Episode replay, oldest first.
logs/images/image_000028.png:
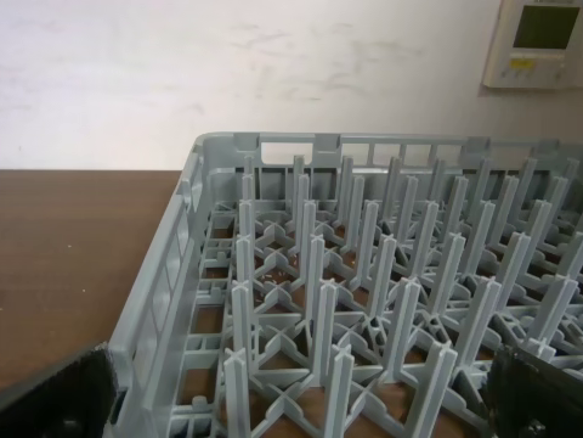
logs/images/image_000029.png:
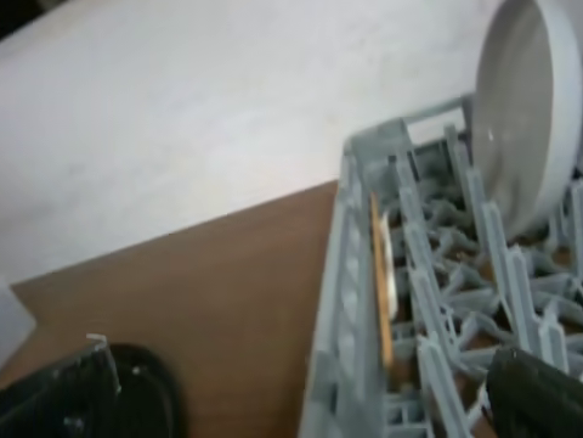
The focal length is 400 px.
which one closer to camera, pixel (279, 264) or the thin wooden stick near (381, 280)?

the thin wooden stick near (381, 280)

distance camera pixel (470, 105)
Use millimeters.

approx. 403 millimetres

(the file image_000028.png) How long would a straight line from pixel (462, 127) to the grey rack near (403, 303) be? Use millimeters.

approx. 476 millimetres

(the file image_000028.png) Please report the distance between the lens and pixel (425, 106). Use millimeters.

approx. 609 millimetres

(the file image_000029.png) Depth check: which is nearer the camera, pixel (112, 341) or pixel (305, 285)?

pixel (305, 285)

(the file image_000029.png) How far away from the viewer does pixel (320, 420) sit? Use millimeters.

approx. 178 millimetres

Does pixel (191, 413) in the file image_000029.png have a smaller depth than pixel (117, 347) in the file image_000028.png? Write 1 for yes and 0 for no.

0

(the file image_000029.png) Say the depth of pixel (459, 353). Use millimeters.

approx. 260 millimetres

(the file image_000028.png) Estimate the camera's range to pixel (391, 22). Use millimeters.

approx. 544 millimetres

